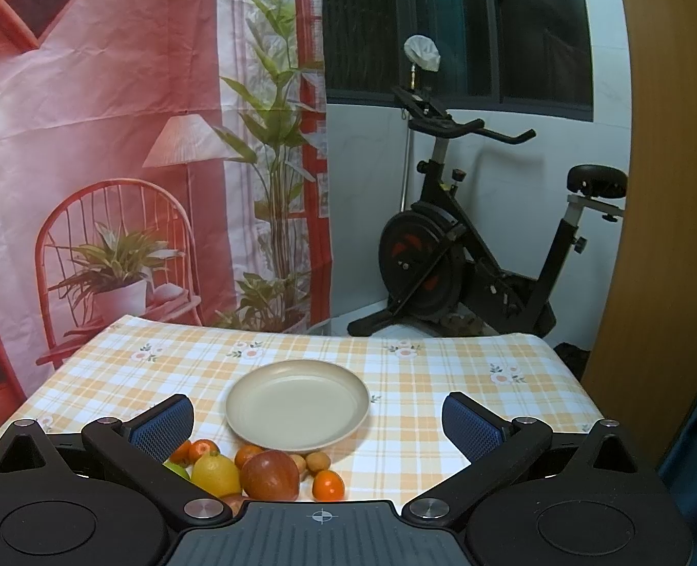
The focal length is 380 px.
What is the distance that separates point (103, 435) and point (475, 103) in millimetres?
1871

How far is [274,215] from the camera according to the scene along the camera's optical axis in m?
1.101

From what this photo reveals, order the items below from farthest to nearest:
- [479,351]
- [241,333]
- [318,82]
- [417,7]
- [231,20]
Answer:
[417,7] → [318,82] → [231,20] → [241,333] → [479,351]

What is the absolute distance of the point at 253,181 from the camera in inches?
39.92

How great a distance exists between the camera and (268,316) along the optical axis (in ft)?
3.840

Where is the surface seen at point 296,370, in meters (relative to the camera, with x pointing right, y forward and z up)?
(-0.079, 0.574, -0.133)

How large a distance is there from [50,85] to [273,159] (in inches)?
25.58

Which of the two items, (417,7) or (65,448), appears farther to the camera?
(417,7)

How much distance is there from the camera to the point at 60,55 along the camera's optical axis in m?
0.518

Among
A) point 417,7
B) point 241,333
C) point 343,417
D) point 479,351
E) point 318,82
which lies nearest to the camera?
point 343,417

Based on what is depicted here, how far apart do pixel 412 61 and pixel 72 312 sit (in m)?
1.807

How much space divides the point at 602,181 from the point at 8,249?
1.446 metres

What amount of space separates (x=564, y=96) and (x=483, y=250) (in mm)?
764

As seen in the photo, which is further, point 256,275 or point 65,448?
point 256,275

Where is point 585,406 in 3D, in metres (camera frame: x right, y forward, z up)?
(0.371, 0.488, -0.182)

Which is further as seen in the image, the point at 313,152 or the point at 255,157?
the point at 313,152

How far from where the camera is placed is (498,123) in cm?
142.7

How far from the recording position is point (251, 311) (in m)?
1.117

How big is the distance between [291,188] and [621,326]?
3.186 ft

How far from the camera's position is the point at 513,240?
1510mm

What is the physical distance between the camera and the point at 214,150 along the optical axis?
0.890m

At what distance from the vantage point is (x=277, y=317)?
1196mm

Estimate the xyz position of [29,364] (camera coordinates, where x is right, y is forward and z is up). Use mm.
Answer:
(-707, 620, -171)
